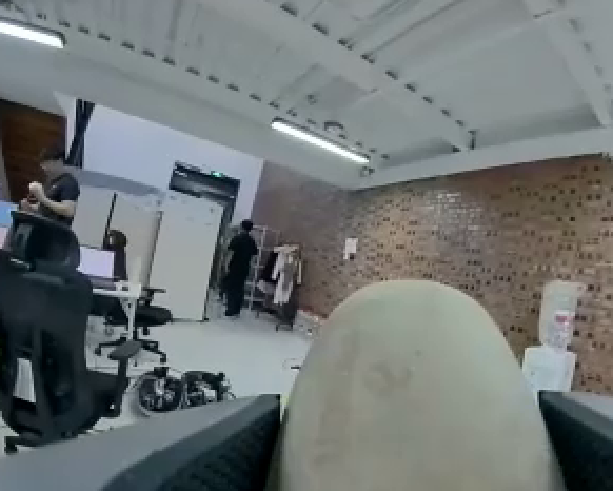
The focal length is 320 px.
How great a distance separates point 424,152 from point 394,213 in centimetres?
88.2

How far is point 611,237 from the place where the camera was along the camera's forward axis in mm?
1615

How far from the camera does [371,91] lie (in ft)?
8.57

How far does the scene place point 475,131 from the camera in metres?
3.06

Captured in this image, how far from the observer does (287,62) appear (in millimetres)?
2812

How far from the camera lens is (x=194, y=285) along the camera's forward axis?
4979 millimetres

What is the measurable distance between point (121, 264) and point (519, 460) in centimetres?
356.9

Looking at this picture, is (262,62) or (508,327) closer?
(508,327)

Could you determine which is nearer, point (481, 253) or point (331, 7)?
point (331, 7)

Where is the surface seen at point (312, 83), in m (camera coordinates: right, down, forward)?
(0.002, -1.621, 3.056)

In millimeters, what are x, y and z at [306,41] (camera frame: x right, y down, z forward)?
(-73, -1550, 2244)

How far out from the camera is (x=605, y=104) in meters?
1.62

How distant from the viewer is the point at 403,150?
409.3 centimetres

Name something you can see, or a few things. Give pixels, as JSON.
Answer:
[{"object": "case", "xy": [416, 477]}]

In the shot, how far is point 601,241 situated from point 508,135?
1.47 m

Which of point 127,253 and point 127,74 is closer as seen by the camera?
point 127,74

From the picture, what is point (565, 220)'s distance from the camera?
77.82 inches

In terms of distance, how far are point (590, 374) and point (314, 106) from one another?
3.74 m
